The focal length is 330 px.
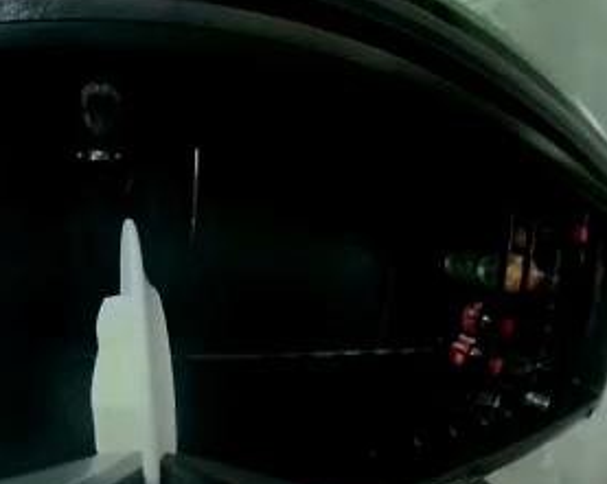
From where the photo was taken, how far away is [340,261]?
1.834 feet

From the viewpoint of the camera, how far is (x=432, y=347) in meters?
0.68

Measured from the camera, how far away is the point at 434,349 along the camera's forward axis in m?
0.68

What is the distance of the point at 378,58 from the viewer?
228 mm

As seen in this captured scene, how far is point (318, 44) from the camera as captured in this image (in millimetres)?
206

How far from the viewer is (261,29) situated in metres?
0.18

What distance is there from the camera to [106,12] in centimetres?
13.8
